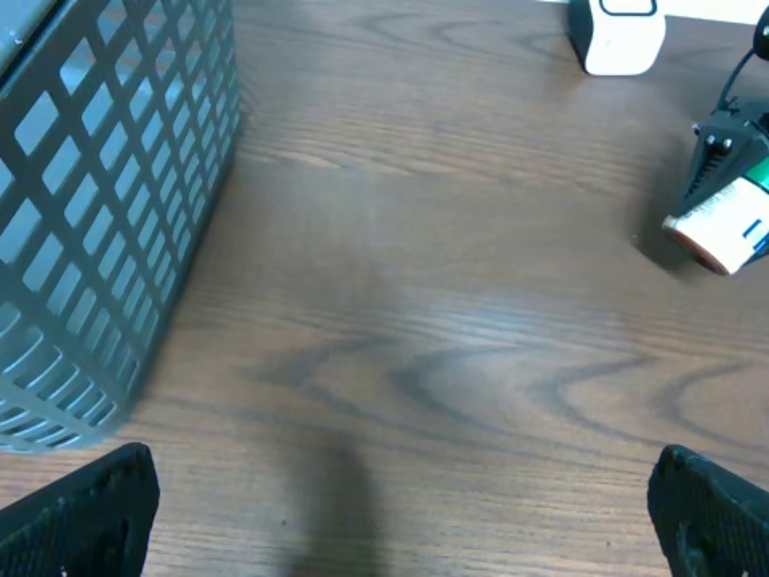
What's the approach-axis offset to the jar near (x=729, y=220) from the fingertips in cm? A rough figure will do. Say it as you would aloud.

twenty-nine centimetres

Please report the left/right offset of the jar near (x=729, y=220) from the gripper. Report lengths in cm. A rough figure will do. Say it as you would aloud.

twenty-four centimetres to the right

